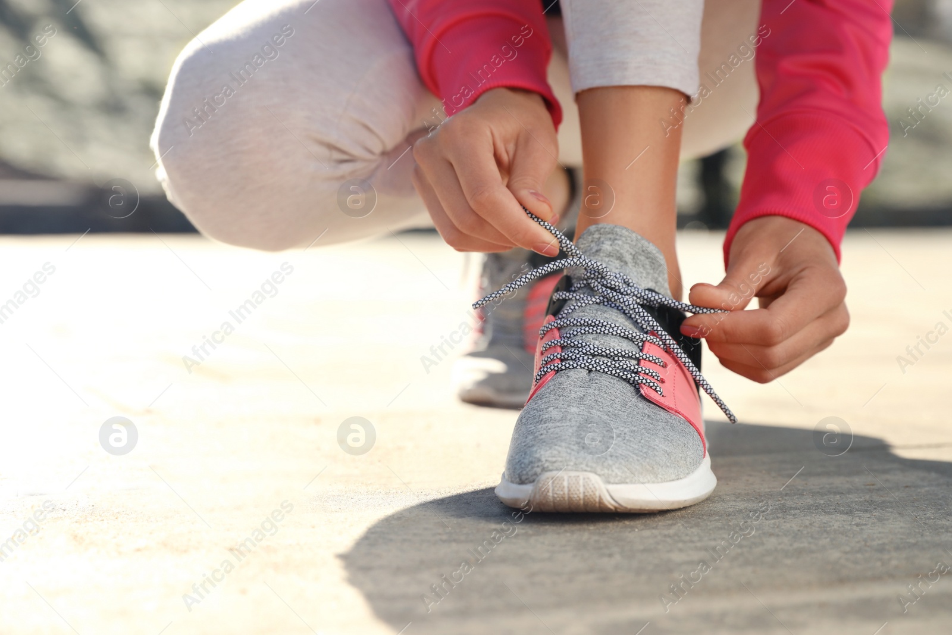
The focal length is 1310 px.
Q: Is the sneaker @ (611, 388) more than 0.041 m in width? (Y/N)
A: Y
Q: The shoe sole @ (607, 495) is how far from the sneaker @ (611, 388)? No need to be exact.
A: about 0.06 m
